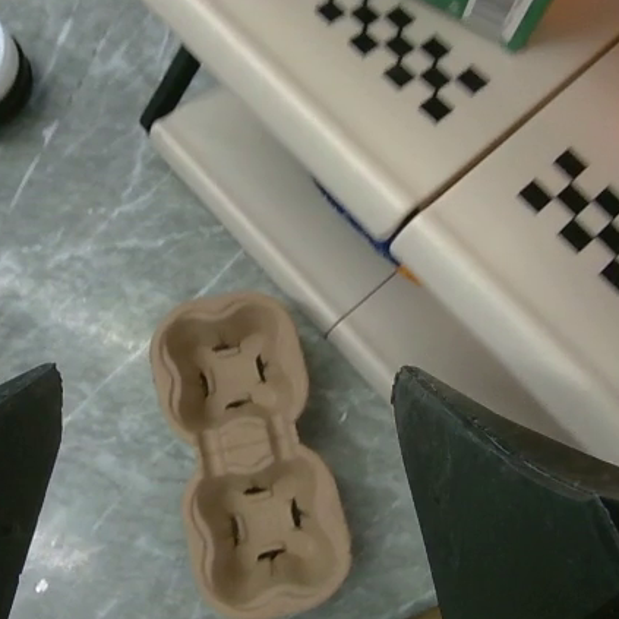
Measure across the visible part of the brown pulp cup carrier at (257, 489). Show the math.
Real size ≈ 21.3 cm
Edge pixels: (218, 297), (284, 615)
Apparent size = √((284 - 218)² + (615 - 297)²) = 325 px
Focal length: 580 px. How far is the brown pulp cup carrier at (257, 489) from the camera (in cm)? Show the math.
Depth = focal length × real size / apparent size = 580 × 21.3 / 325 = 38.0 cm
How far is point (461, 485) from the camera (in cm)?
10.3
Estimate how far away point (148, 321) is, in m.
0.482
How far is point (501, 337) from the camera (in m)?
0.243
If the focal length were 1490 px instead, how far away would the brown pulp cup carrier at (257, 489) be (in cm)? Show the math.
Depth = focal length × real size / apparent size = 1490 × 21.3 / 325 = 97.7 cm
